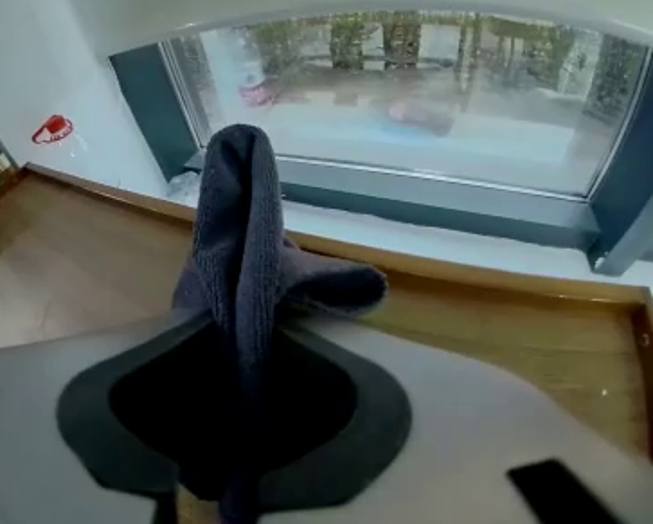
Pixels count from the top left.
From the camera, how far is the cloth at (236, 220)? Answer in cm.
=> About 10.0 cm
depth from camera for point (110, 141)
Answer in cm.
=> About 36.8 cm
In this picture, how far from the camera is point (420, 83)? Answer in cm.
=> About 58.2 cm
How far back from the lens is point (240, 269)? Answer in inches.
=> About 3.9 in
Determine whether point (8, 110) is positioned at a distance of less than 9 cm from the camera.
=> No
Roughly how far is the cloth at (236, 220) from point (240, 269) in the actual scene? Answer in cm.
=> About 1.9 cm
